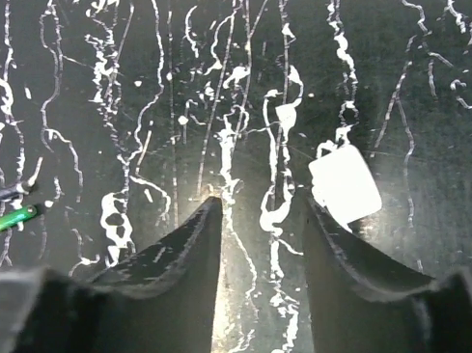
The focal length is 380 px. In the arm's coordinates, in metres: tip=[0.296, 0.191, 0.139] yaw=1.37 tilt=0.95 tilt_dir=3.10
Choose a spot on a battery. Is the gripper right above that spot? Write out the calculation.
Battery: at (26, 213)
Spot straight below the gripper: (305, 197)
Offset right in the image: about -0.226 m
Offset up in the image: about -0.011 m
Image right, in the arm's axes = (cos(yaw), sin(yaw)) = (cos(1.37), sin(1.37)) = (0.199, 0.980)
Image up, in the arm's axes = (-sin(yaw), cos(yaw)) = (-0.980, 0.199)
Move = offset right * image right + offset up * image up = -0.226 * (0.199, 0.980) + (-0.011) * (-0.980, 0.199) = (-0.034, -0.224) m
Target = tip + move = (0.296, 0.191) + (-0.034, -0.224) = (0.262, -0.033) m
Distance to move = sqrt((-0.034)^2 + (-0.224)^2) = 0.227 m
Lined up (within 0.02 m)? 0.227 >= 0.02, so no
